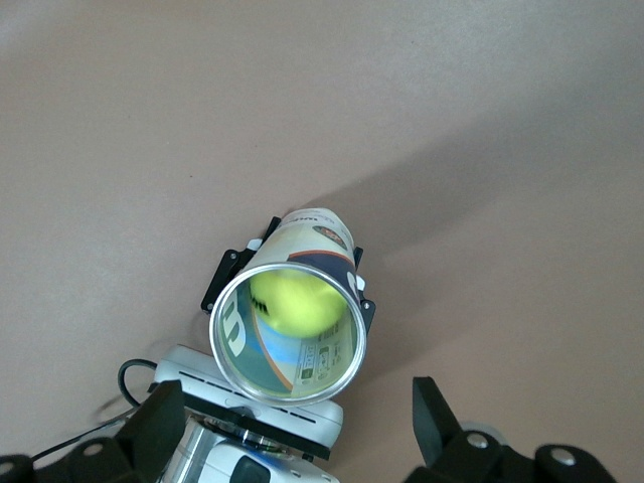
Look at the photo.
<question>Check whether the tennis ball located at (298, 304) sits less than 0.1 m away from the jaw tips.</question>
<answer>yes</answer>
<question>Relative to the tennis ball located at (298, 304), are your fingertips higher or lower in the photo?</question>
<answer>lower</answer>
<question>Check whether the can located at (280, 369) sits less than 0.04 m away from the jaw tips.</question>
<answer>no</answer>
